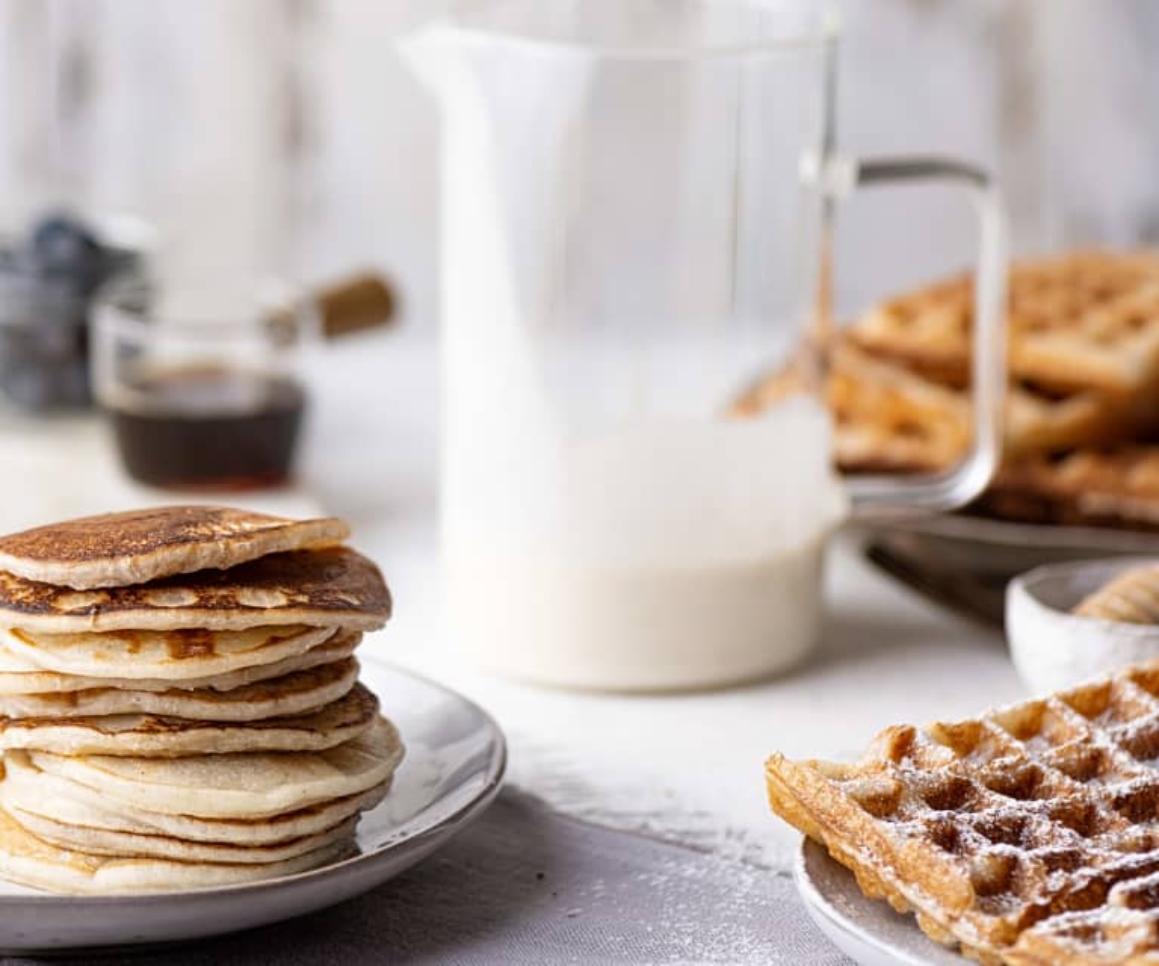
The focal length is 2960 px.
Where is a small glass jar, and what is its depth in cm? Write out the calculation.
Location: (203, 383)
Opposite edges: (92, 336), (301, 424)
Apparent size = sqrt((301 - 92)^2 + (424 - 336)^2) = 227 px
Real size ≈ 7.3 cm
Depth = focal length * real size / apparent size = 2960 * 7.3 / 227 = 95.2 cm
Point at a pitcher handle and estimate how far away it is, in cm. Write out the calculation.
Location: (982, 334)
Opposite edges: (940, 159), (952, 507)
Apparent size = sqrt((952 - 940)^2 + (507 - 159)^2) = 348 px
Real size ≈ 9.8 cm
Depth = focal length * real size / apparent size = 2960 * 9.8 / 348 = 83.4 cm
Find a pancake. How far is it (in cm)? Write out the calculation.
Location: (236, 776)
Opposite edges: (15, 755), (393, 770)
Apparent size = sqrt((393 - 15)^2 + (770 - 755)^2) = 378 px
Real size ≈ 8.0 cm
Depth = focal length * real size / apparent size = 2960 * 8.0 / 378 = 62.6 cm
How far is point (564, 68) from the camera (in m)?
0.757
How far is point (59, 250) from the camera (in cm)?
101.1
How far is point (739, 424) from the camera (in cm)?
78.8
